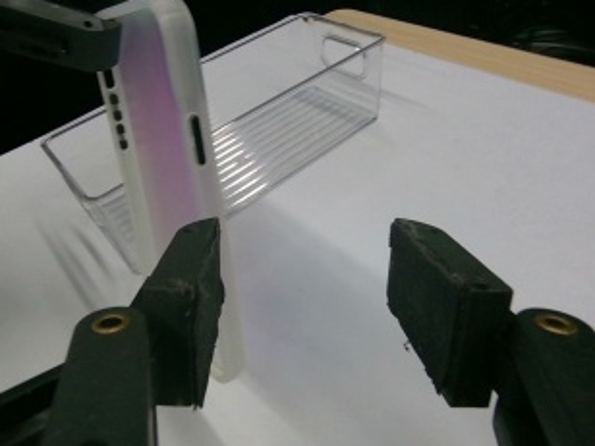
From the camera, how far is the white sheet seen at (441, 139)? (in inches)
13.9 in
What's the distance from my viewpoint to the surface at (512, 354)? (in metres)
0.069 m
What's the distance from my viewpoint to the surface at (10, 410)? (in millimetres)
57 mm
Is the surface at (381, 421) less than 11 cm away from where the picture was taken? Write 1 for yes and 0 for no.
0
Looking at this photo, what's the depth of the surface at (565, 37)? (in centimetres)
168.5 cm
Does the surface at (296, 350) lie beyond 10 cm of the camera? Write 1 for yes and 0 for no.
1
